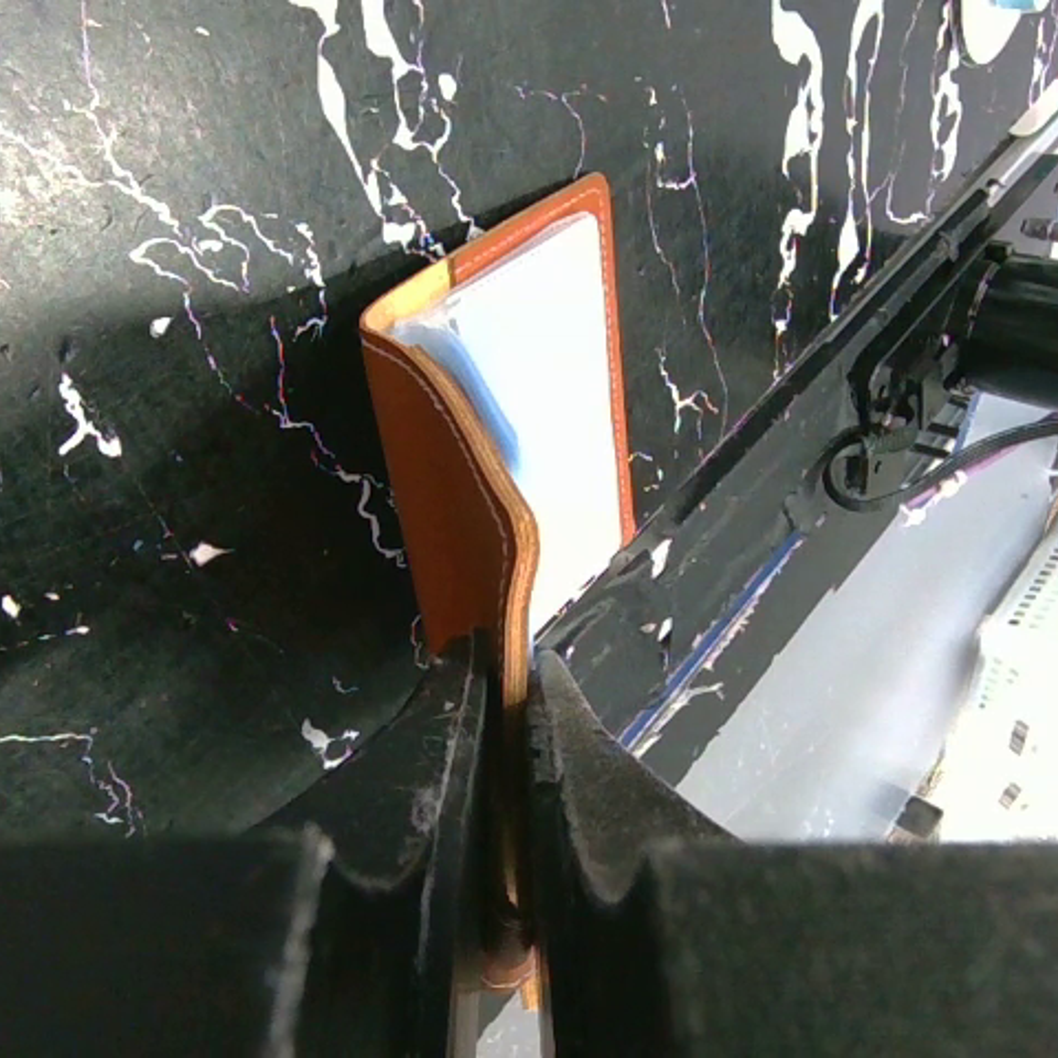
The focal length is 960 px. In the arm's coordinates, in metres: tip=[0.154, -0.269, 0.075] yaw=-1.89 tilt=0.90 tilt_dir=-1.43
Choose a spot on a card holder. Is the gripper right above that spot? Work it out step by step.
Card holder: pixel (512, 386)
Going straight down, the gripper lands at: (271, 525)
Offset right in the image: about 0.061 m
Offset up in the image: about 0.014 m
Image right, in the arm's axes = (cos(yaw), sin(yaw)) = (cos(-1.89), sin(-1.89)) = (-0.314, -0.949)
Image up, in the arm's axes = (-sin(yaw), cos(yaw)) = (0.949, -0.314)
Move = offset right * image right + offset up * image up = 0.061 * (-0.314, -0.949) + 0.014 * (0.949, -0.314) = (-0.006, -0.062) m
Goal = tip + move = (0.154, -0.269) + (-0.006, -0.062) = (0.148, -0.331) m
Distance to move = sqrt((-0.006)^2 + (-0.062)^2) = 0.062 m
Lined up (within 0.02 m)? 0.062 >= 0.02, so no
